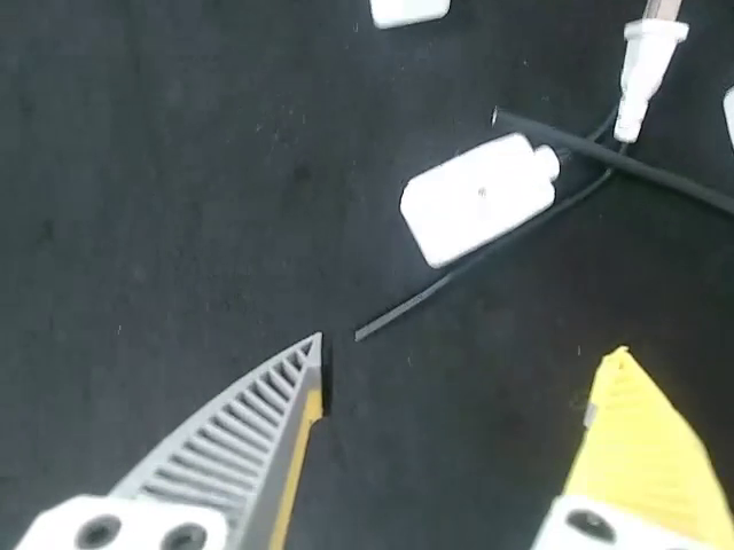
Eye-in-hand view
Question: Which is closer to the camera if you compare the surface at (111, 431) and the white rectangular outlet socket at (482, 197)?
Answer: That would be the white rectangular outlet socket at (482, 197).

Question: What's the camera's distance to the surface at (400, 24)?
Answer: Close to 0.20 m.

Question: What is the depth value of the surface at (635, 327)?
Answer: 0.20 m, roughly.

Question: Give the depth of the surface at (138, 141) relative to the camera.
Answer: Its depth is about 0.21 m.

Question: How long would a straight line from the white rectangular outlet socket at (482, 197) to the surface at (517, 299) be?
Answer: Somewhere around 0.05 m.

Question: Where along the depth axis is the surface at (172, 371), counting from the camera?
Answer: Close to 0.22 m.

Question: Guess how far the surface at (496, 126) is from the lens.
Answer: Looks like 0.20 m.

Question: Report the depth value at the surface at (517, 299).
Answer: It's about 0.20 m away.

